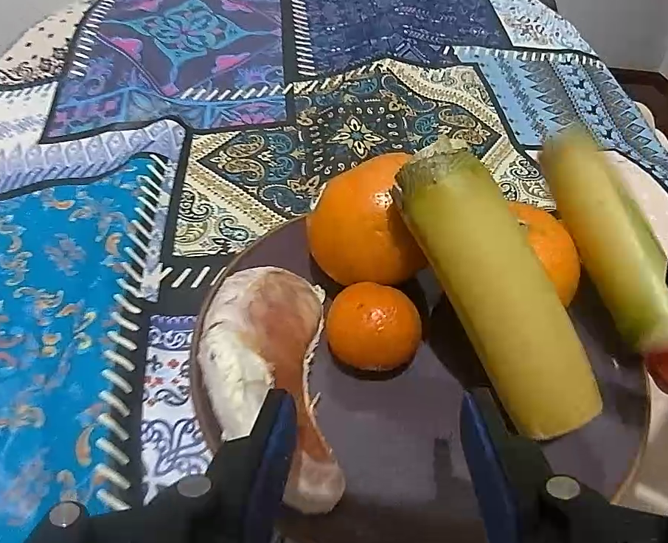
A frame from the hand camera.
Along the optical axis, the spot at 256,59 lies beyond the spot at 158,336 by 16.6 centimetres.
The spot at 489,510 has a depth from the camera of 7.9 centimetres.
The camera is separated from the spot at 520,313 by 14.2 centimetres.
